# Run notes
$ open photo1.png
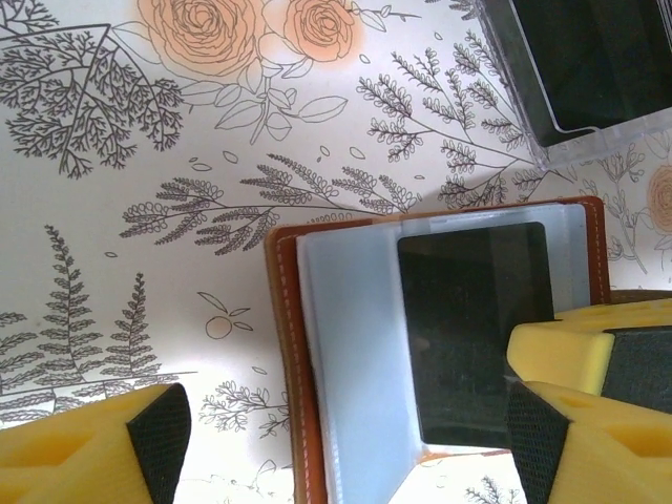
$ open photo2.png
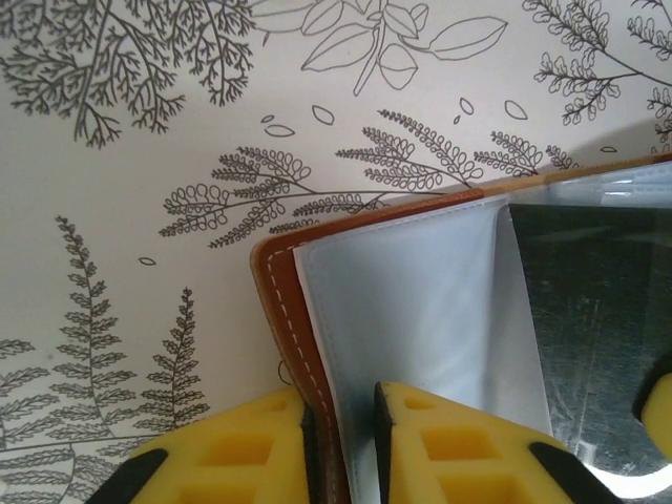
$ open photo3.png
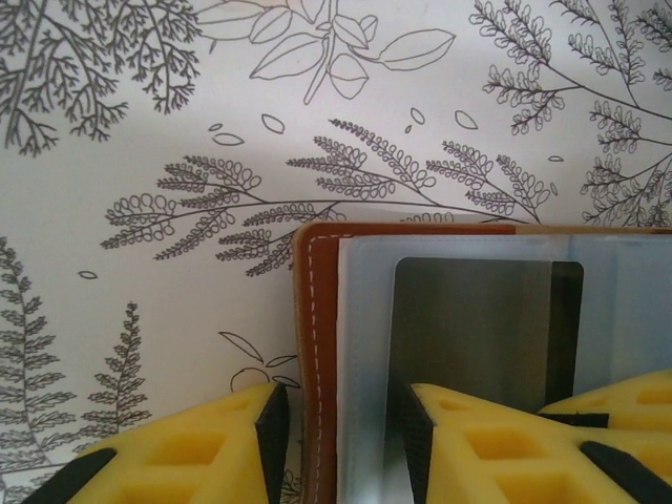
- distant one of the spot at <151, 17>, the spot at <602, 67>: the spot at <602, 67>
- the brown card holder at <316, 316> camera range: 86 mm
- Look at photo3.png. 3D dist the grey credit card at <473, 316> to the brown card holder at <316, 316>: 38 mm
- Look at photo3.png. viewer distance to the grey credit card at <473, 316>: 96 mm
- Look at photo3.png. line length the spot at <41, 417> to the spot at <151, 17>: 83 mm
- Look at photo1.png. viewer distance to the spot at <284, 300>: 123 mm
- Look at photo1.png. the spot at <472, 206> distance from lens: 179 mm
